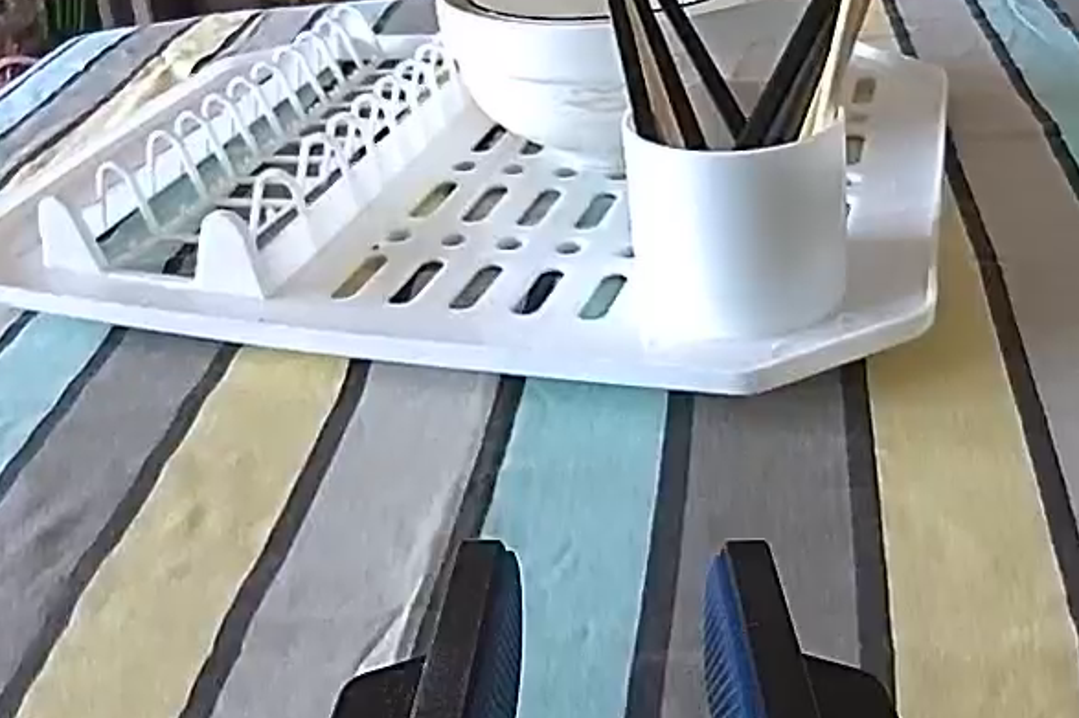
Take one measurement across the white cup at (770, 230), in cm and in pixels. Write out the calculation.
Real size ≈ 6.5 cm
Opposite edges: (631, 234), (846, 229)
Size in pixels = √((846 − 631)² + (234 − 229)²) = 215 px
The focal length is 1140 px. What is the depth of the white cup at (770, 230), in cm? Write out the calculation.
Depth = focal length × real size ÷ size in pixels = 1140 × 6.5 ÷ 215 = 34.5 cm
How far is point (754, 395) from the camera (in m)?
0.332
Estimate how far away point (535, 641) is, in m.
0.257
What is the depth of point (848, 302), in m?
0.346
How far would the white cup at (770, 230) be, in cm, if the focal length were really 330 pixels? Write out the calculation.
Depth = focal length × real size ÷ size in pixels = 330 × 6.5 ÷ 215 = 10.0 cm
